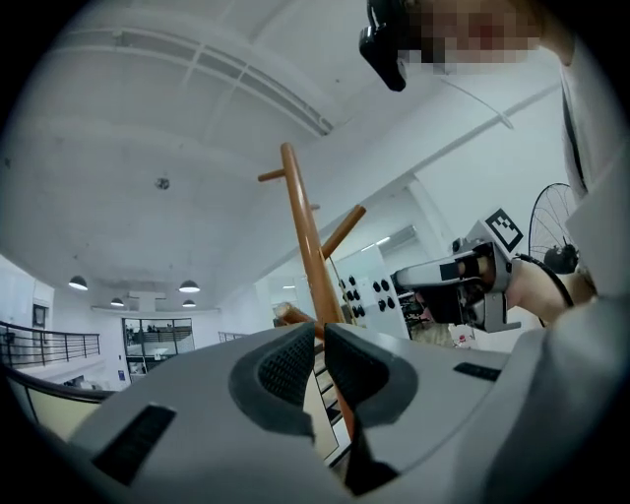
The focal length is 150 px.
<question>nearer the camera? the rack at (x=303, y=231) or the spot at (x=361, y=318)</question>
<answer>the rack at (x=303, y=231)</answer>
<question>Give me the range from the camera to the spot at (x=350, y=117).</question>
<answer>154 cm</answer>
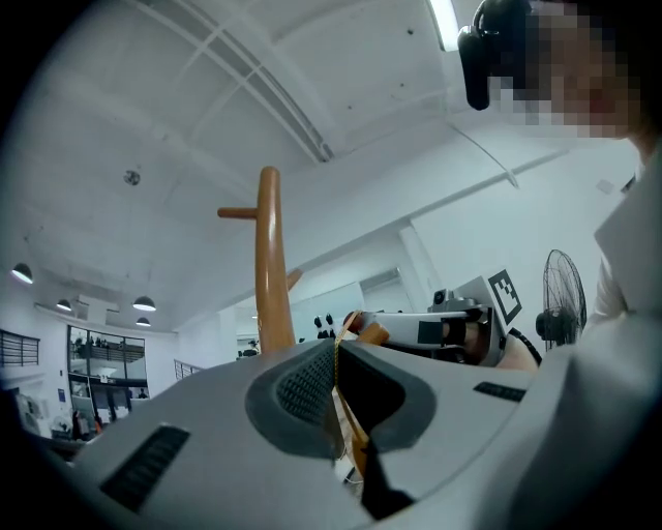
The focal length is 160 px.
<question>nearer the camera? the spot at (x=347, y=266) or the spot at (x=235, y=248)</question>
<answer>the spot at (x=235, y=248)</answer>
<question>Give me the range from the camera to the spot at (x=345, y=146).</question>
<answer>168 cm</answer>
